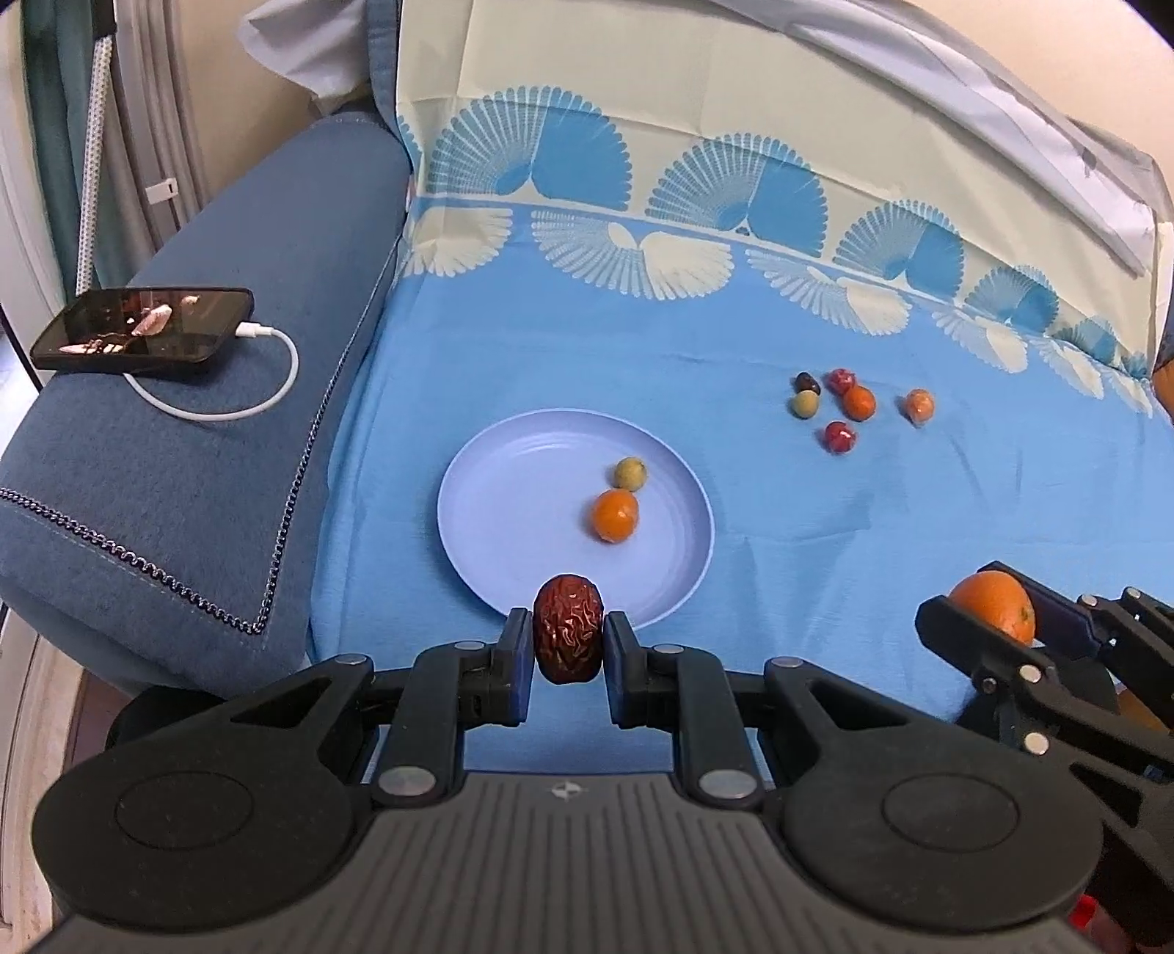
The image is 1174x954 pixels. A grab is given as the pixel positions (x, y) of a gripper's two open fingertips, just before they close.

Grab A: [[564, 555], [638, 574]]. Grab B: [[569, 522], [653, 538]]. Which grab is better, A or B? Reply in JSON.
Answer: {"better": "B", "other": "misses"}

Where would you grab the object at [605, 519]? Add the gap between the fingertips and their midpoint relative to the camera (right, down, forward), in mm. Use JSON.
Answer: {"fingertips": [[578, 514], [646, 534]], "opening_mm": 53, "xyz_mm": [30, 25, 403]}

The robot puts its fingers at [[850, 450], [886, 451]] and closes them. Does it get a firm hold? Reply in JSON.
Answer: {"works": false, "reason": "finger_hits_object"}

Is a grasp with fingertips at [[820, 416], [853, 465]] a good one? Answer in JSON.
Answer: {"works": true}

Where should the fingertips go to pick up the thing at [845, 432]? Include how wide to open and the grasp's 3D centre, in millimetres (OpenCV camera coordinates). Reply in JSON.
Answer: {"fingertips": [[823, 418], [852, 462]], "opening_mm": 58, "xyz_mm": [265, -50, 497]}

